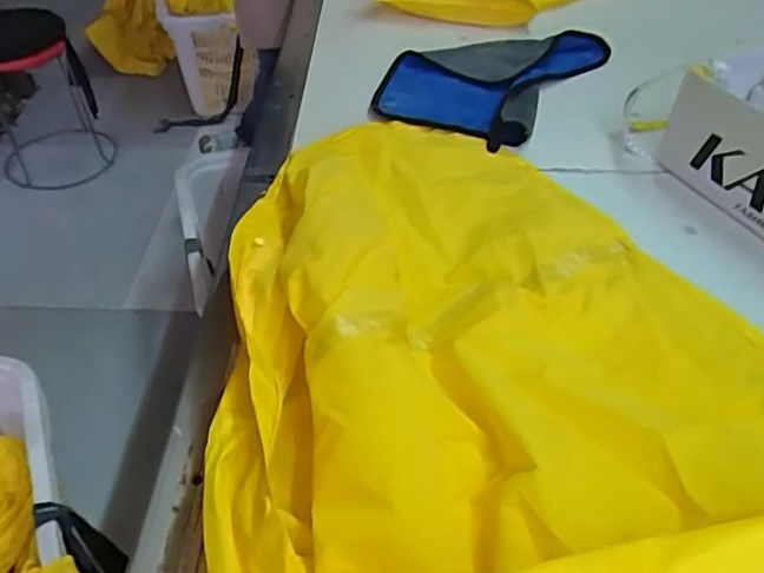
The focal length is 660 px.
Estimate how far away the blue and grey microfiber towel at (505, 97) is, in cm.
102.4
